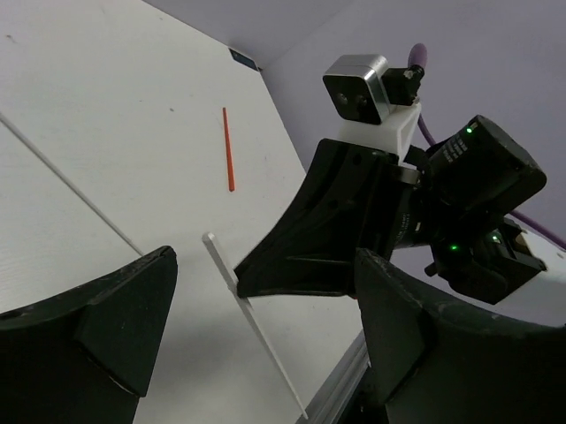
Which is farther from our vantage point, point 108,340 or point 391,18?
point 391,18

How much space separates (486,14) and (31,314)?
888 millimetres

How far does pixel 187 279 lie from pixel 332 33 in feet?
2.367

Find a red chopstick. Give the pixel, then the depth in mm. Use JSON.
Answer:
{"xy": [228, 150], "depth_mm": 605}

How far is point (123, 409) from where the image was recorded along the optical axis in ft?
0.325

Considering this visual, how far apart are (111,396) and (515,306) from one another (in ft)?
1.154

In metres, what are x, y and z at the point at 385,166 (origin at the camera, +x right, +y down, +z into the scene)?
(0.070, -0.032, 0.224)

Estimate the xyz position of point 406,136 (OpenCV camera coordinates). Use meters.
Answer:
(0.089, -0.054, 0.237)

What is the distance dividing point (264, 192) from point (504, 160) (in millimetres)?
462

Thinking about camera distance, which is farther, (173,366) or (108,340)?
(173,366)

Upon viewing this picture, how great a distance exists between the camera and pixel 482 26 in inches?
27.42

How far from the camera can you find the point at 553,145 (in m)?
0.661

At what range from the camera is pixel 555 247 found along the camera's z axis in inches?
12.96

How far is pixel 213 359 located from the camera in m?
0.397

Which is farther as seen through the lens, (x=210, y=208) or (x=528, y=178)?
(x=210, y=208)

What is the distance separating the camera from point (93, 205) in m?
0.354

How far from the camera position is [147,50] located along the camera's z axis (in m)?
0.535

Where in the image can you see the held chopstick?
(256, 331)

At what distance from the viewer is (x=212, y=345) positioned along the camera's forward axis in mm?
404
